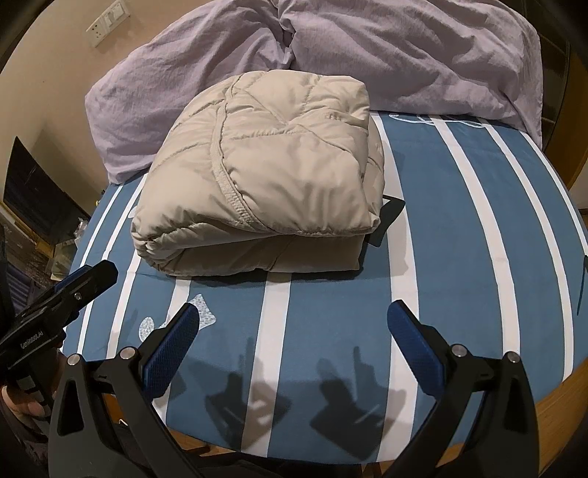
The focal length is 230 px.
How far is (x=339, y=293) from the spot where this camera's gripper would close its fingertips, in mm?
86

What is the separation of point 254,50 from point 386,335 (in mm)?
502

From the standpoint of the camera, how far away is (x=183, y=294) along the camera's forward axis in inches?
9.57

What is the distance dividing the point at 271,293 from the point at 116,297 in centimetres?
25.7

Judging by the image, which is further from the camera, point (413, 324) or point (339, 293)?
point (339, 293)

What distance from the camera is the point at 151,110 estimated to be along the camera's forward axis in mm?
375

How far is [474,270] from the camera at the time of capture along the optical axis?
0.561 ft

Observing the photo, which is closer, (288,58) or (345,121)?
(345,121)

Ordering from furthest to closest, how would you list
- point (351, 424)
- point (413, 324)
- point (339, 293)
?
1. point (339, 293)
2. point (351, 424)
3. point (413, 324)

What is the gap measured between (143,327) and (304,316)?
205 mm

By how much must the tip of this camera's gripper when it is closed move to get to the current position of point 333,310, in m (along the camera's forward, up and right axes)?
(0.065, -0.028, 0.034)

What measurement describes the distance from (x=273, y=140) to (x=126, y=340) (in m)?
0.30

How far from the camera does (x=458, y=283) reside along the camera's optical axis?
6.71 inches

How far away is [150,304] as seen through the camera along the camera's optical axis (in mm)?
243

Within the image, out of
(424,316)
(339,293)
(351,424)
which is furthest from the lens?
(339,293)

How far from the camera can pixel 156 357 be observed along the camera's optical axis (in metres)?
0.06

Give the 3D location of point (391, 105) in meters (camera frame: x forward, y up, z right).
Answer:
(0.318, 0.233, 0.171)

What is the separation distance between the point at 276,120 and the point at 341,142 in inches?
2.80

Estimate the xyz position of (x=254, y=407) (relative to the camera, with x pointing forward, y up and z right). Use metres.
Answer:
(0.151, -0.144, -0.034)

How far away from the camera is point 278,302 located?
0.21 meters

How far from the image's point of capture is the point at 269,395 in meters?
0.16

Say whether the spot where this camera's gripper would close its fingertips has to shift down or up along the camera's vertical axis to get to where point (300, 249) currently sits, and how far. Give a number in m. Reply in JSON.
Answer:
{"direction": "up", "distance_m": 0.027}

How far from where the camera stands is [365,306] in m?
0.19

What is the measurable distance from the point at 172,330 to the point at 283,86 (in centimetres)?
25.4

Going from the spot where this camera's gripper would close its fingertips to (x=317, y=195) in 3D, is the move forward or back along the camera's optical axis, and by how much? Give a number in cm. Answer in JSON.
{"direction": "forward", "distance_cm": 2.8}

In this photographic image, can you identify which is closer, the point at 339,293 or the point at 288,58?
the point at 339,293

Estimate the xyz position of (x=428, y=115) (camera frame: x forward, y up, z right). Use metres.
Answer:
(0.307, 0.222, 0.243)
